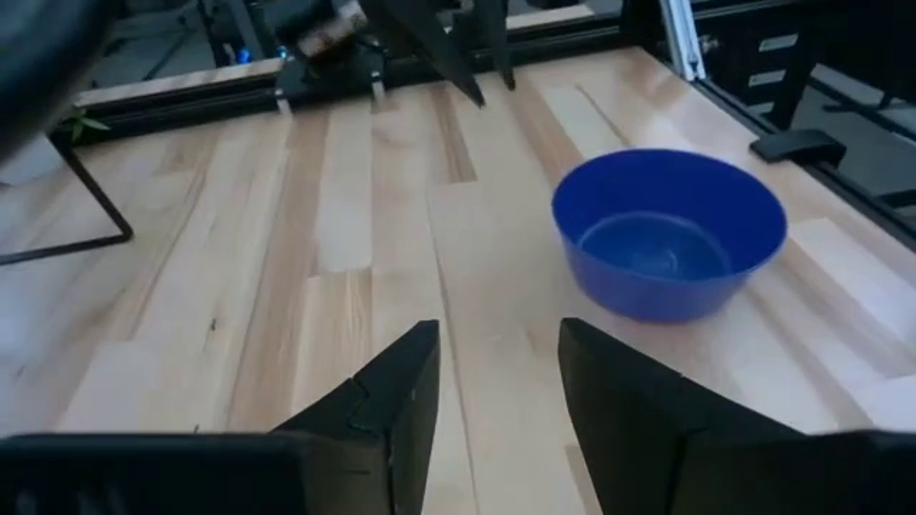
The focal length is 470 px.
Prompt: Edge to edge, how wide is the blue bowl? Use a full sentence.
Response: The real width of the blue bowl is roughly 12.1 cm.

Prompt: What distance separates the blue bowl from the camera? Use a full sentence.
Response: Looking through the camera, the blue bowl is about 29.7 cm away.

